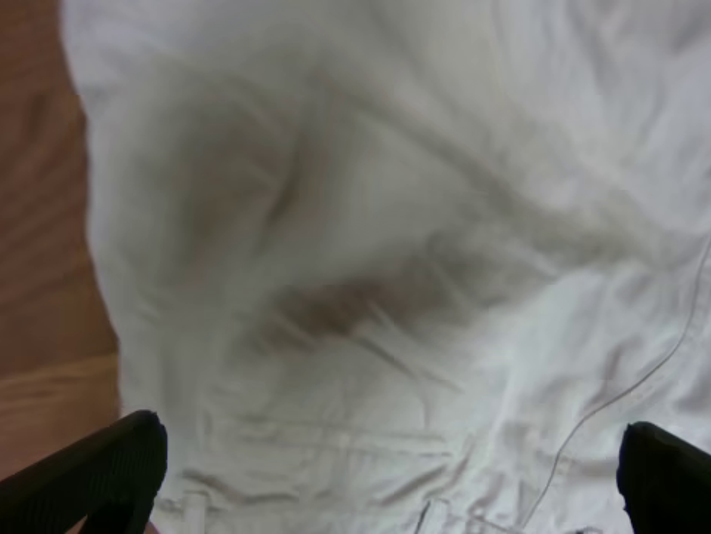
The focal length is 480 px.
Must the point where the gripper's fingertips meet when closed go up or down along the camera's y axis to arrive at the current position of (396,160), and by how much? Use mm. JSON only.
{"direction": "up", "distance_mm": 81}

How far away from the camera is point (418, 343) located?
25.5 centimetres

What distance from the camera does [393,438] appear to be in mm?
284

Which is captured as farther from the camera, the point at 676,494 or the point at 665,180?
the point at 665,180

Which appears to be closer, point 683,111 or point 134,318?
point 683,111

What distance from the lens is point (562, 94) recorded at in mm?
199

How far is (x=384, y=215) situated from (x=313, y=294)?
0.179 ft

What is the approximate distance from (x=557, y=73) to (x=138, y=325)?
23.4cm

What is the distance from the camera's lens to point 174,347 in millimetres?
262

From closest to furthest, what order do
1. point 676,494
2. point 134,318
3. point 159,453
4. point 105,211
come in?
point 676,494 < point 159,453 < point 105,211 < point 134,318

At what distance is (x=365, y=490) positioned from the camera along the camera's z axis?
0.303 meters

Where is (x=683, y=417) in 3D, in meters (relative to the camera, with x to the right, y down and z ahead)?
(0.197, 0.090, 0.270)

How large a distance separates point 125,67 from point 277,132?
6.5cm

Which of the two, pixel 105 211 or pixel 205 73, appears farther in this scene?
pixel 105 211

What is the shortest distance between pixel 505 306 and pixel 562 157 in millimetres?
79

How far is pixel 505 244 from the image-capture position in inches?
9.01

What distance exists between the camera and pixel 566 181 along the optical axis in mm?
215

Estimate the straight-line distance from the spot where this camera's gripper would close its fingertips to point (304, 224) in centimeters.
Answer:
14.8

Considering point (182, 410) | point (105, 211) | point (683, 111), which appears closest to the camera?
point (683, 111)

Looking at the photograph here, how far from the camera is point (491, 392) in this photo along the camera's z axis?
0.267 metres

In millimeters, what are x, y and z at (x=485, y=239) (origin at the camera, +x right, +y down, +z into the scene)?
(63, -13, 228)

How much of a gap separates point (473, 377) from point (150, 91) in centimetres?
21.0

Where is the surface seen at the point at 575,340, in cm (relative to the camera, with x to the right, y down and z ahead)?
(11.9, 4.0, 25.0)

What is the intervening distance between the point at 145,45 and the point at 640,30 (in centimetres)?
20.1

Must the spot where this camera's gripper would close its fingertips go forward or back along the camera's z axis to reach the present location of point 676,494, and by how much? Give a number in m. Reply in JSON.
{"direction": "back", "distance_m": 0.022}

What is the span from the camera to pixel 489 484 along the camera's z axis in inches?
11.61

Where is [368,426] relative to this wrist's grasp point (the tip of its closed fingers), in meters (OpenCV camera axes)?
(0.001, 0.059, 0.185)
